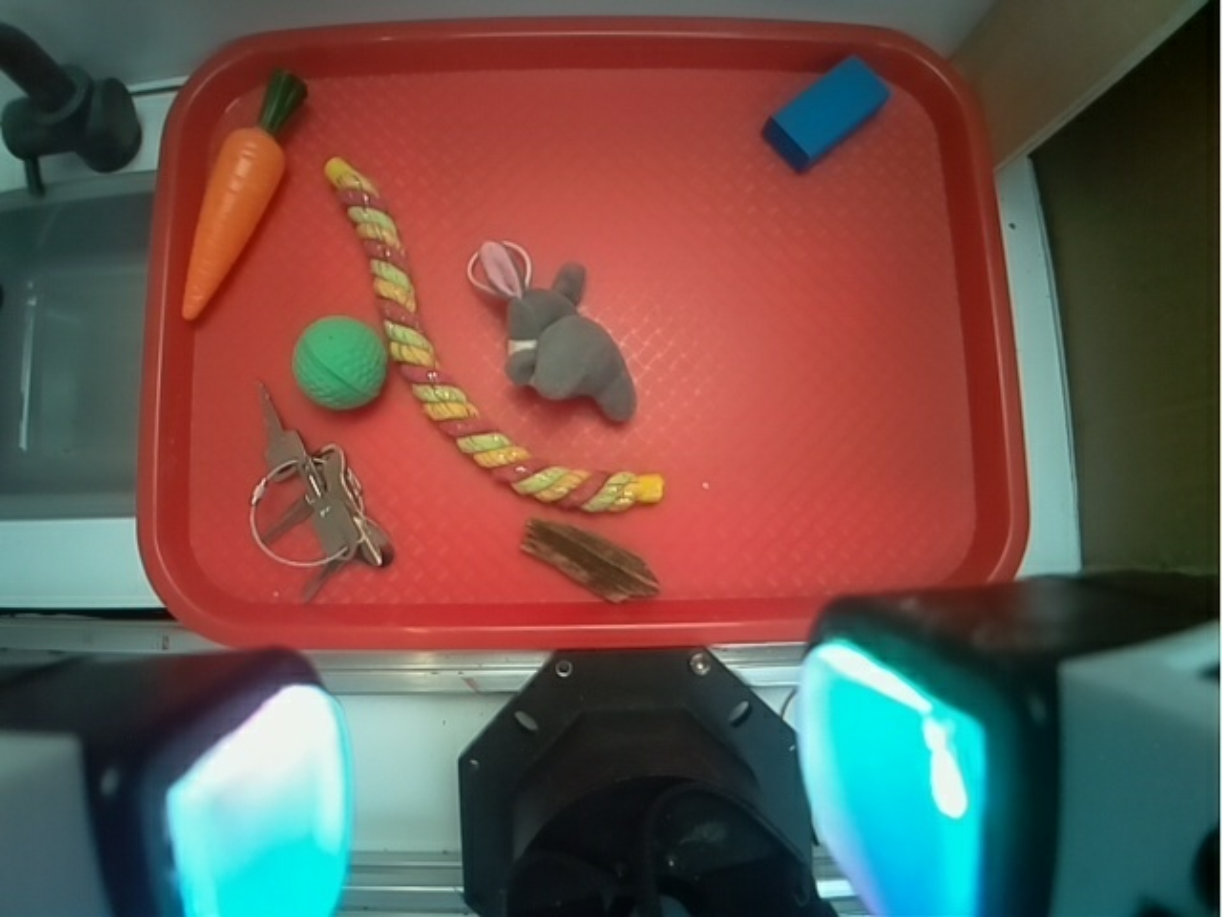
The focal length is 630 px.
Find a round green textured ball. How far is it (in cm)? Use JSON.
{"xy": [338, 363], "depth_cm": 26.5}
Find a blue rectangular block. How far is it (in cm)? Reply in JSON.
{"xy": [825, 111], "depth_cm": 30.3}
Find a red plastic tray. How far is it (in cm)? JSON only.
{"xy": [871, 400], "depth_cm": 30.3}
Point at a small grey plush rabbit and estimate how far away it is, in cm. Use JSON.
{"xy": [556, 341], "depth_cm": 26.4}
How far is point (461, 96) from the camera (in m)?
0.309
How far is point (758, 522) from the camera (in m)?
0.296
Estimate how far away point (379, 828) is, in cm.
28.8
